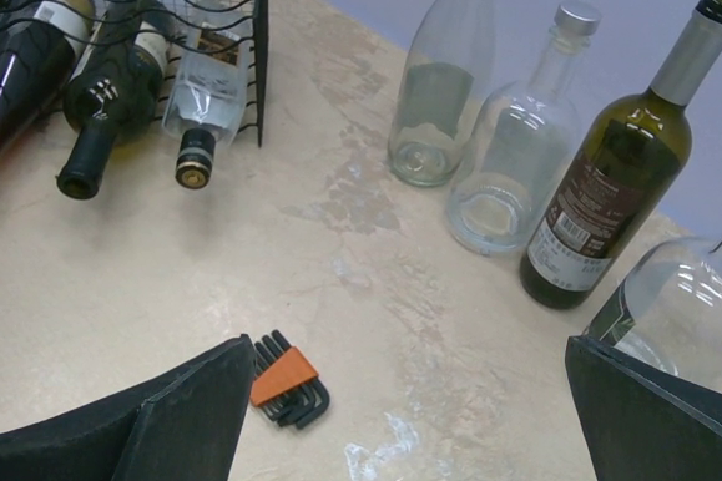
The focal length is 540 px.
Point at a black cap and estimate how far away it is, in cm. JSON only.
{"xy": [718, 6], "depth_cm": 32.4}
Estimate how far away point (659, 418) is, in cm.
9.2
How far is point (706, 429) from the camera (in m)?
0.077
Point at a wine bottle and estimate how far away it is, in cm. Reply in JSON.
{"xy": [631, 157], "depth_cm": 38.5}
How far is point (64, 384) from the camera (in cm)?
37.4
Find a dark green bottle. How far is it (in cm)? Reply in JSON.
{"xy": [116, 79], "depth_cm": 49.1}
